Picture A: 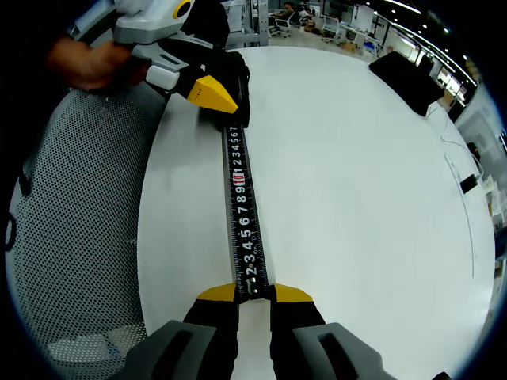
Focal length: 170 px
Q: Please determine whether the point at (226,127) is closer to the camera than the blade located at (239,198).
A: No.
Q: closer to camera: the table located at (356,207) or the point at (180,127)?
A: The table located at (356,207).
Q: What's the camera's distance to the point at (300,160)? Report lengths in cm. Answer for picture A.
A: 16.7 centimeters.
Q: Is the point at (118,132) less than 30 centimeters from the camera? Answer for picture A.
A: Yes.
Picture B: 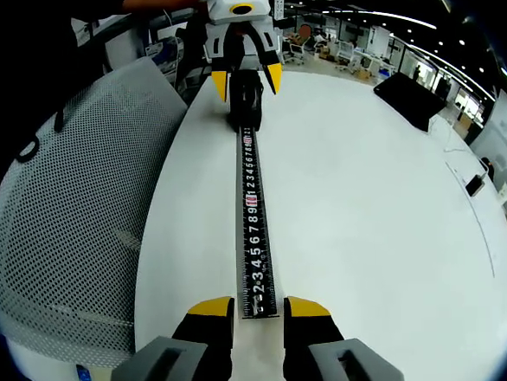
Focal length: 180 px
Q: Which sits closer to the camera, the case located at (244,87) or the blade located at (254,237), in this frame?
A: The blade.
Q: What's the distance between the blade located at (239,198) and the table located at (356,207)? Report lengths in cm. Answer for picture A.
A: 11.5 centimeters.
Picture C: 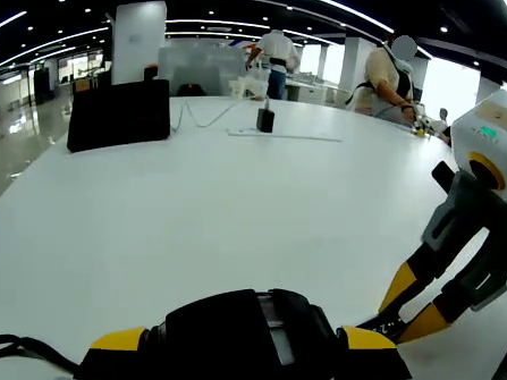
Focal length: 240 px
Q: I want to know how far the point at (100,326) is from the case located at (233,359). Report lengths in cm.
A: 13.5 centimeters.
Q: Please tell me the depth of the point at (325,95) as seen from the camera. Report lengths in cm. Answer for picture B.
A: 36.5 centimeters.
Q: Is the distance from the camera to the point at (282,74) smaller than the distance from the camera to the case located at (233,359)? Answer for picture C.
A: No.
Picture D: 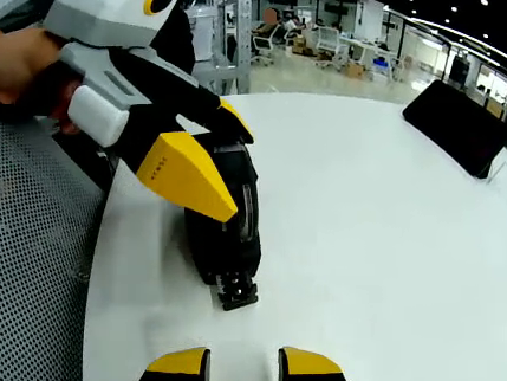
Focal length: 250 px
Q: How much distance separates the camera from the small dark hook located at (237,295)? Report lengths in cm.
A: 15.2 centimeters.
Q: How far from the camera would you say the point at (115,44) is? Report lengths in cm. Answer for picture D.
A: 12.1 centimeters.
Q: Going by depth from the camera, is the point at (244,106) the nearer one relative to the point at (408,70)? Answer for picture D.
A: Yes.
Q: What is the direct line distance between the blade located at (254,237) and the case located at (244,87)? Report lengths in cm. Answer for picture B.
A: 20.8 centimeters.
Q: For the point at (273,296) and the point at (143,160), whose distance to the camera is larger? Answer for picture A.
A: The point at (143,160).
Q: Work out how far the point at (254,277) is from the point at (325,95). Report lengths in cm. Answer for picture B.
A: 41.1 centimeters.
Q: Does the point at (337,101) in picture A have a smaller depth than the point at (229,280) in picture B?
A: No.
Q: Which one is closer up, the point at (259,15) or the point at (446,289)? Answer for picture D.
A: The point at (446,289).
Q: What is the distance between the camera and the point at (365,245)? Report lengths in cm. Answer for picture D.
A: 20.0 centimeters.
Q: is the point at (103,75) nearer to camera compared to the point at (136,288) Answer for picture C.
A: No.
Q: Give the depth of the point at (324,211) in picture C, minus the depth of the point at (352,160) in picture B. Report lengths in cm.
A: 7.9 centimeters.
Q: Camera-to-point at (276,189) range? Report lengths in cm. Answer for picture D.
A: 24.8 centimeters.
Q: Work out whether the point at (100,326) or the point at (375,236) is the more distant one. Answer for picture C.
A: The point at (375,236).
